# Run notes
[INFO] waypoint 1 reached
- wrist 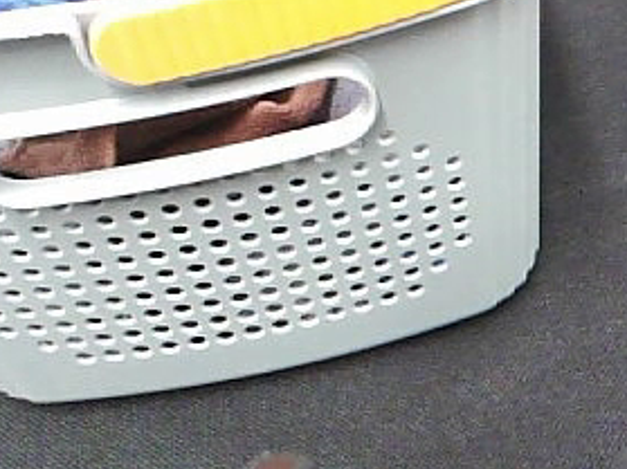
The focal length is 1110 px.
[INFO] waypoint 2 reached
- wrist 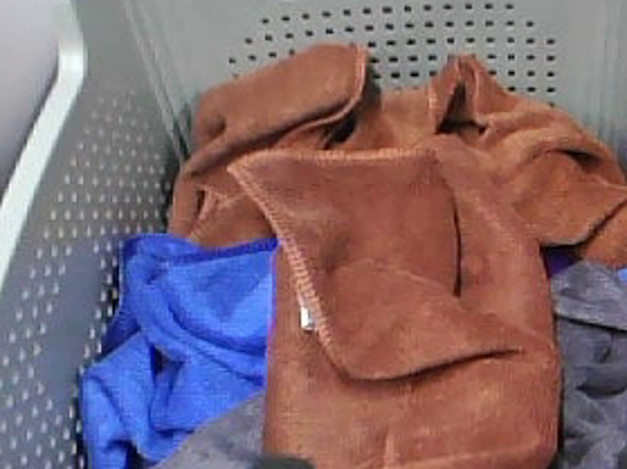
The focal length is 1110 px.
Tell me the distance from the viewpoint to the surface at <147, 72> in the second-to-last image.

30.0 centimeters

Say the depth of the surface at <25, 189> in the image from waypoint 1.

34.3 centimeters

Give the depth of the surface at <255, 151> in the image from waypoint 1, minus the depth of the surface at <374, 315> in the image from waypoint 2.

-8.8 centimeters

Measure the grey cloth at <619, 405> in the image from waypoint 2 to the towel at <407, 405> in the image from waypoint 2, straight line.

8.5 centimeters

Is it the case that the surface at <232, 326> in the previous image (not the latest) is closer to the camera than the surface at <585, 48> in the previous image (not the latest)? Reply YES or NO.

YES

